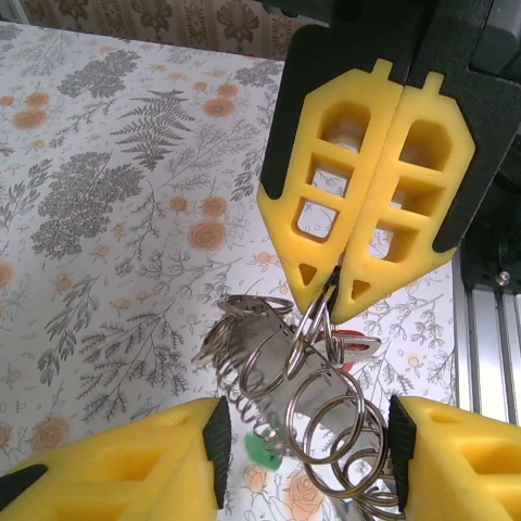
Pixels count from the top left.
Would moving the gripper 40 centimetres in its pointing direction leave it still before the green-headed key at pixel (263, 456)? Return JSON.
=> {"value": false}
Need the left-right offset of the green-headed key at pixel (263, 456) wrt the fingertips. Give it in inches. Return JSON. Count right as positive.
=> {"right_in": -1.3}
